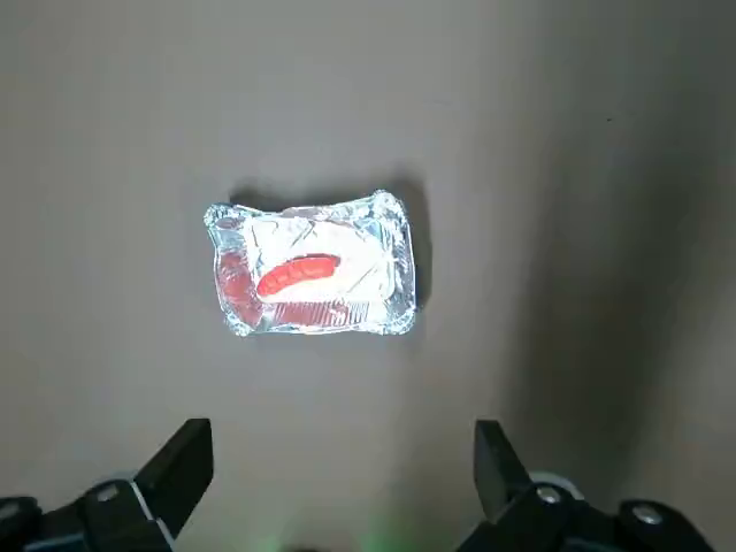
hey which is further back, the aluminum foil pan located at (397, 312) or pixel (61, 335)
pixel (61, 335)
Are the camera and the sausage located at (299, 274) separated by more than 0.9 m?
no
